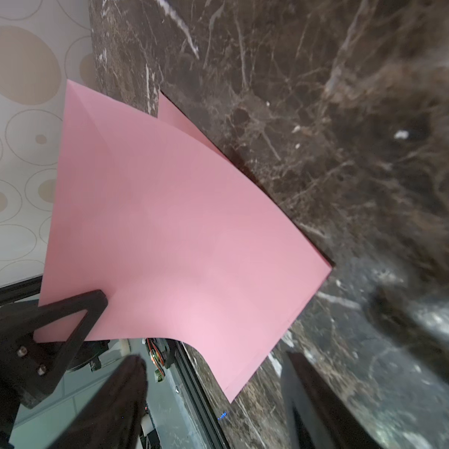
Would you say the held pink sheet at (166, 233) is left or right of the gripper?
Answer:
left
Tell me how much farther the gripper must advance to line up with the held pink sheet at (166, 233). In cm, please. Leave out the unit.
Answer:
9.9
